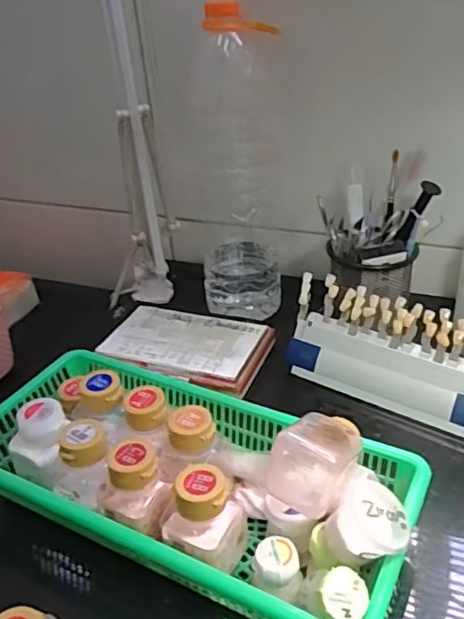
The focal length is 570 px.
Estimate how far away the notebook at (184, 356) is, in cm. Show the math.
Edges: (122, 321), (262, 364)
Physical size ≈ 14.1 cm
Size in pixels = √((262 - 122)² + (364 - 321)²) = 146 px
Depth = focal length · physical size / size in pixels = 570 · 14.1 / 146 = 55.0 cm
